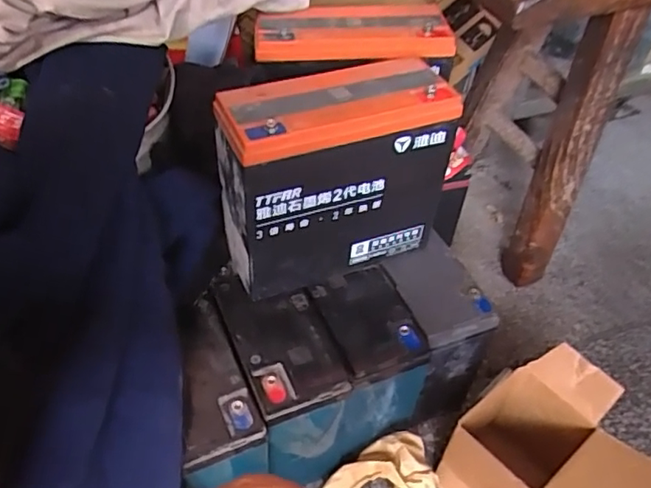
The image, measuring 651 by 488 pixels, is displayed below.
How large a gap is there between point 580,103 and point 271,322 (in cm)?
37.9

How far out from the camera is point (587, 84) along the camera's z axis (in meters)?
0.580

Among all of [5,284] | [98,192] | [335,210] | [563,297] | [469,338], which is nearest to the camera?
[5,284]

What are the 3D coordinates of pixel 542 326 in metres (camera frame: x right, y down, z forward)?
(0.271, 0.103, 0.735)

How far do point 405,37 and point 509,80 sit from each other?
228mm

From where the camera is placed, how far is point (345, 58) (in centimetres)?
51.6

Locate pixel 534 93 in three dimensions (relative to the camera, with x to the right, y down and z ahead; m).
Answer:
(0.332, -0.239, 0.938)

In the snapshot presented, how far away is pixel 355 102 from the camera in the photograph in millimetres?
439

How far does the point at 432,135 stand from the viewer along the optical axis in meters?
0.466

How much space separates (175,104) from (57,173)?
0.131 metres

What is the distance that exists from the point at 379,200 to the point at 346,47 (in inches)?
5.60

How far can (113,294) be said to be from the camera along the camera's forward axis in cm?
40.1

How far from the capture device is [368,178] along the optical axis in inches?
18.45

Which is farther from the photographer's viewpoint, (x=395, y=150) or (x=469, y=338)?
(x=469, y=338)

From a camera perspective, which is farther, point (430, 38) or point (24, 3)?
point (430, 38)

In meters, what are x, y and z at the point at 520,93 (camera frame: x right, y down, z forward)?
(0.307, -0.237, 0.928)

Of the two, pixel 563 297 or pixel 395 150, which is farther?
pixel 563 297

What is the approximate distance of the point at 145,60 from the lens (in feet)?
1.620

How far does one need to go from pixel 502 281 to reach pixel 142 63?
53.0 centimetres

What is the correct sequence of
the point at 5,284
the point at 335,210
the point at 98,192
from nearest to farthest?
1. the point at 5,284
2. the point at 98,192
3. the point at 335,210

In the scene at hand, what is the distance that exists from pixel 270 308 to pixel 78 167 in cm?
20.0

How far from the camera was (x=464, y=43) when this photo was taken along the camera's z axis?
0.766 meters

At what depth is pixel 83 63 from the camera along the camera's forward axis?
1.490 ft
